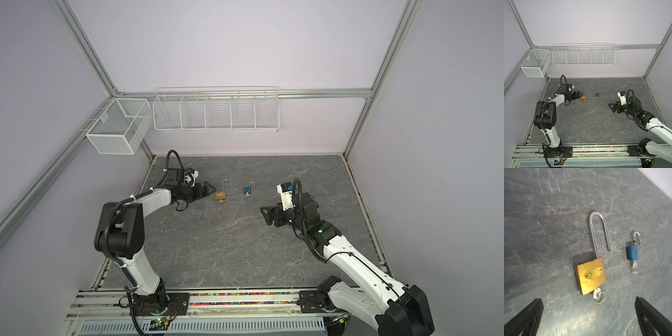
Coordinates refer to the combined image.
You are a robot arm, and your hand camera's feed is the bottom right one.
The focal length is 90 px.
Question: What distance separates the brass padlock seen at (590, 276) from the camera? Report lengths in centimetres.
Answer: 16 cm

